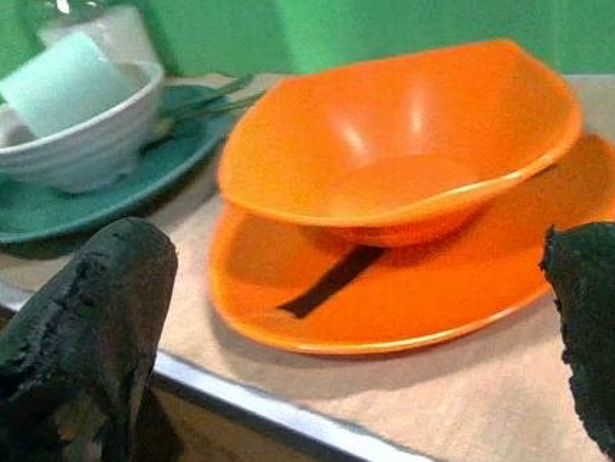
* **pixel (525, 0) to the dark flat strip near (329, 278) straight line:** 26.2 cm
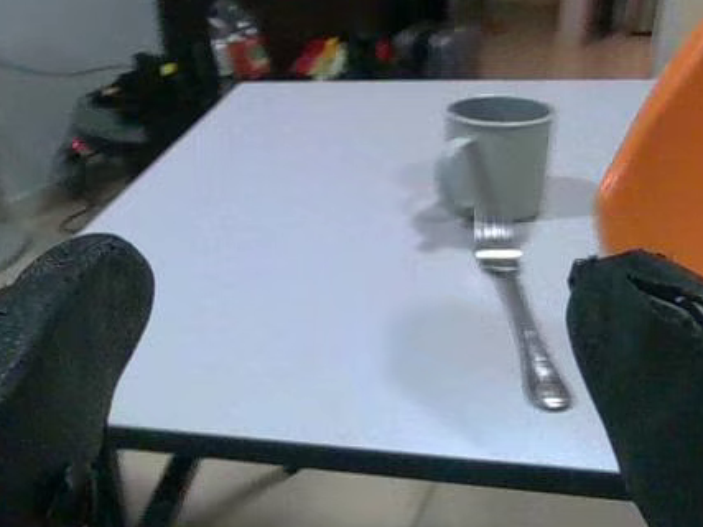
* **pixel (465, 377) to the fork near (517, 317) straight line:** 6.6 cm
